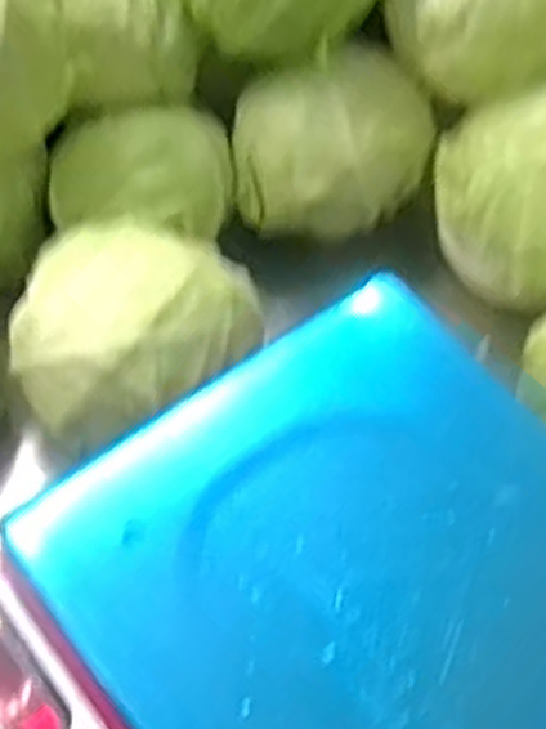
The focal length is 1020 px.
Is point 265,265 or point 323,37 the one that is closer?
point 323,37

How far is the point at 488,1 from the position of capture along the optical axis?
20.87 inches

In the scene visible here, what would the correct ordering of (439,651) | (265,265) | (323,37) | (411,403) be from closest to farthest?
(439,651), (411,403), (323,37), (265,265)

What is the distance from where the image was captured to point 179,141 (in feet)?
1.815

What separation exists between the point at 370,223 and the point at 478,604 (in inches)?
10.60

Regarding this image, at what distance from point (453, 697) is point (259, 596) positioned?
8.5 centimetres

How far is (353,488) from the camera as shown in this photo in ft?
1.426

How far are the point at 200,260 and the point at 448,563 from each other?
7.48 inches

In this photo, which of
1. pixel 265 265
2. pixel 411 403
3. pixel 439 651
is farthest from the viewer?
pixel 265 265

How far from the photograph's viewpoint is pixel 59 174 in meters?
0.581

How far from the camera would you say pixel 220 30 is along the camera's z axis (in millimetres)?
546

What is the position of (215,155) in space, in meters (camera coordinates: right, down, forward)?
(-0.032, -0.113, 0.565)

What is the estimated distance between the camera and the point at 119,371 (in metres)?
0.480

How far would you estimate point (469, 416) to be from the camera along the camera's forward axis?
1.498 ft

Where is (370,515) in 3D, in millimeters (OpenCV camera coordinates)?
(41, 64, 429)

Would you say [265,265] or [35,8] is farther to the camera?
[265,265]

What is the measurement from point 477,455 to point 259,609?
118 millimetres

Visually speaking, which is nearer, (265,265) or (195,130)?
(195,130)

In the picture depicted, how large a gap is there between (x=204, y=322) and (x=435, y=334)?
0.109 m

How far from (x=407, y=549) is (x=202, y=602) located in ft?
0.288

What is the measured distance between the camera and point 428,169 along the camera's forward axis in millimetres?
611

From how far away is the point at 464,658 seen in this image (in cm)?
40.0

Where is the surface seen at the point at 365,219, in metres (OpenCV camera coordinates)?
(0.053, -0.083, 0.609)
